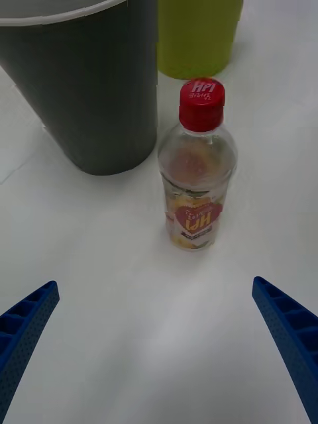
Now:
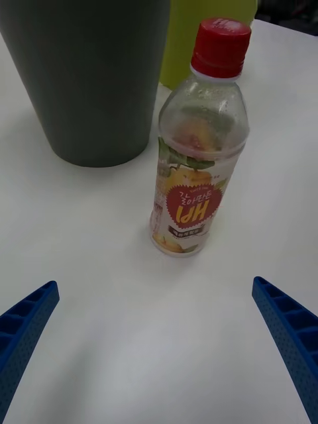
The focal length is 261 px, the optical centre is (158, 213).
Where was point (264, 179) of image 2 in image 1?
[268, 164]
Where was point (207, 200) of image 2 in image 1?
[209, 212]
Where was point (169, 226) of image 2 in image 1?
[182, 232]
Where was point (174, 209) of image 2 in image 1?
[183, 221]
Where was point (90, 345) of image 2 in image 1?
[131, 332]
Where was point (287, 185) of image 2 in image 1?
[291, 166]
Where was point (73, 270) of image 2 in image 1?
[108, 273]
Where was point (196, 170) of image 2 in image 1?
[195, 198]
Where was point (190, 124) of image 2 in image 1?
[184, 166]
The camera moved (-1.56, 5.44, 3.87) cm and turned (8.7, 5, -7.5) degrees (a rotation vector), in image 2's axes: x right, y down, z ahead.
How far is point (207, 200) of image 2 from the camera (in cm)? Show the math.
Same point in image 1: (209, 212)
Lens distortion: small
Corrected for the turn = (209, 212) rotated by (-8.7, -5, 7.5) degrees = (183, 257)
Shift in y = 257 - 200 = 57 px
Pixels from centre = 257 - 213 = 44 px
Depth = (focal length * move down - pixels from centre * move ahead) / shift = (261 * 5.44 - 44 * 3.87) / 57 = (1419.84 - 170.28) / 57 = 1249.56 / 57 = 21.9 cm
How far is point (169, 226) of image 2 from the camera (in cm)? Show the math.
Same point in image 1: (182, 232)
Lens distortion: small
Corrected for the turn = (182, 232) rotated by (-8.7, -5, 7.5) degrees = (154, 274)
Shift in y = 274 - 226 = 48 px
Pixels from centre = 274 - 213 = 61 px
Depth = (focal length * move down - pixels from centre * move ahead) / shift = (261 * 5.44 - 61 * 3.87) / 48 = (1419.84 - 236.07) / 48 = 1183.77 / 48 = 24.7 cm
